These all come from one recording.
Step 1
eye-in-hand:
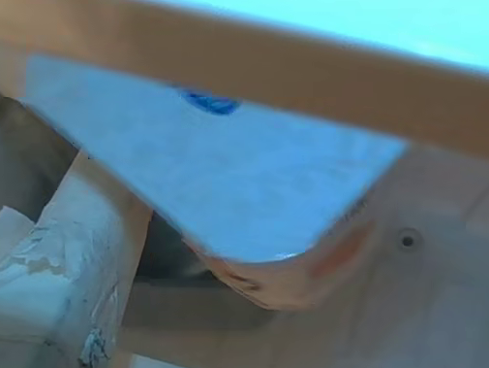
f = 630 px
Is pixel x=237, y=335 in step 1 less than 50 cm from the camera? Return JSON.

{"estimate": true}

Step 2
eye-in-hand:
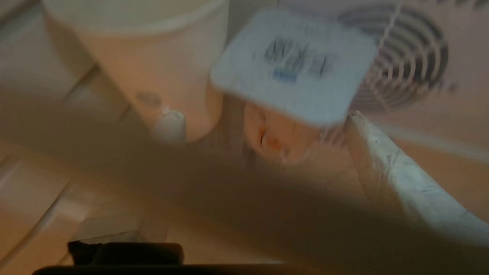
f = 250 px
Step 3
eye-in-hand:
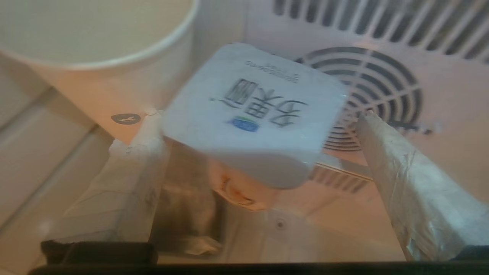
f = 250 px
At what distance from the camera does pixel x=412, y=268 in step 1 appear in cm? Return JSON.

{"estimate_cm": 29.7}

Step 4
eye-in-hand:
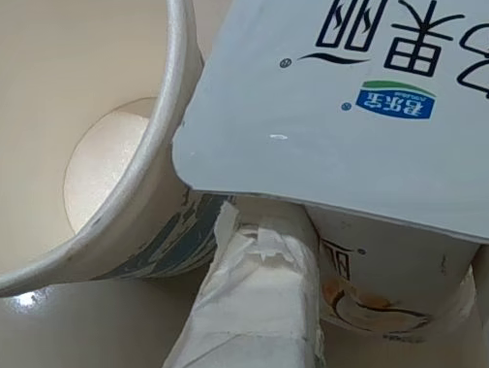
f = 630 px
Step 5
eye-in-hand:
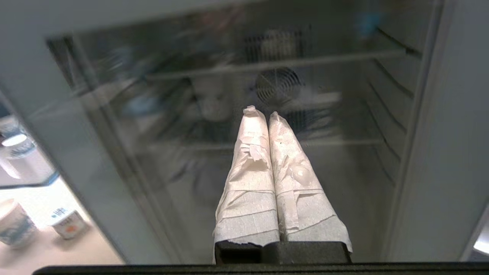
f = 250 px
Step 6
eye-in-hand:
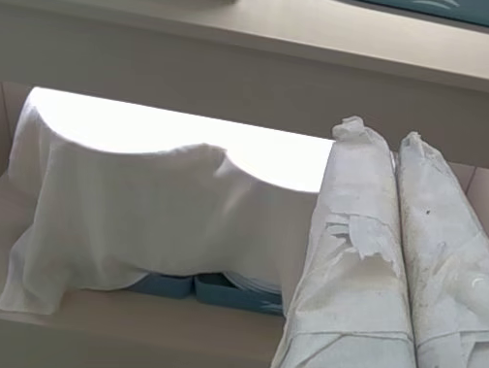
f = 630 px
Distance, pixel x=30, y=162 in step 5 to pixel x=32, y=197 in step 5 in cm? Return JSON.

{"estimate_cm": 9.9}

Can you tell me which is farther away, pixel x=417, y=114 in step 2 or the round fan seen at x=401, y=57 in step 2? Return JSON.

{"estimate": "pixel x=417, y=114 in step 2"}

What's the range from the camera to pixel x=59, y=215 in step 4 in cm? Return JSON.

{"estimate_cm": 17.8}

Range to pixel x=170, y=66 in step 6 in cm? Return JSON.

{"estimate_cm": 63.3}

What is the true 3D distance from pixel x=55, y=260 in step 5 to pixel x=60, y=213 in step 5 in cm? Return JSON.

{"estimate_cm": 9.2}

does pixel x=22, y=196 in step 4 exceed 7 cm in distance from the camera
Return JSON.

{"estimate": true}

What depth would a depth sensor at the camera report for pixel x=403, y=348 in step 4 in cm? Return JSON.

{"estimate_cm": 17.0}

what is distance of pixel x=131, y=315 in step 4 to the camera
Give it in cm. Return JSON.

{"estimate_cm": 18.8}

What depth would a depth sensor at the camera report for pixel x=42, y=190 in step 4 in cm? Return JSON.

{"estimate_cm": 17.3}

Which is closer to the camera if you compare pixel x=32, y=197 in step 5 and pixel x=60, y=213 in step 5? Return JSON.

{"estimate": "pixel x=60, y=213 in step 5"}

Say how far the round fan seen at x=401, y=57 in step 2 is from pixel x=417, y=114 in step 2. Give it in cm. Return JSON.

{"estimate_cm": 5.2}

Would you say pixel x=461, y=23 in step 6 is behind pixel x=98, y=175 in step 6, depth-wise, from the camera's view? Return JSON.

{"estimate": false}

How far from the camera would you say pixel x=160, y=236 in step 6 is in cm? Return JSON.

{"estimate_cm": 90.6}

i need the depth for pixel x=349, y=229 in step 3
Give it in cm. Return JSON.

{"estimate_cm": 26.9}

